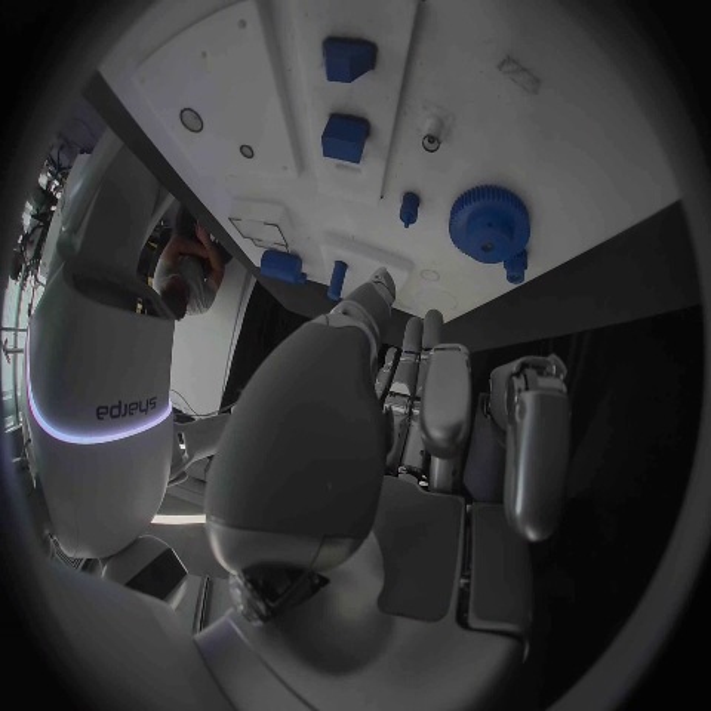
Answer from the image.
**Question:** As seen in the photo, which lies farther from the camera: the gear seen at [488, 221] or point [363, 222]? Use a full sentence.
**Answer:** In this photo, of the gear seen at [488, 221] and point [363, 222], the more distant one is point [363, 222].

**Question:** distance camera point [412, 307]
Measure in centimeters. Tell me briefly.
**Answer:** The distance from the camera to point [412, 307] is 34.1 centimeters.

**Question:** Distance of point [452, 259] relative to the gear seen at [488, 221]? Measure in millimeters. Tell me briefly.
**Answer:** The gear seen at [488, 221] and point [452, 259] are 78 millimeters apart.

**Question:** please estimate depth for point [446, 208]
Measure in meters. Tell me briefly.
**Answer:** The depth of point [446, 208] is 0.128 meters.

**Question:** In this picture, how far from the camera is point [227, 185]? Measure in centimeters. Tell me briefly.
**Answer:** Point [227, 185] has a depth from the camera of 15.1 centimeters.

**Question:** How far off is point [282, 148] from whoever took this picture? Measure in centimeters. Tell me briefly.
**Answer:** From the lens, point [282, 148] is about 10.2 centimeters away.

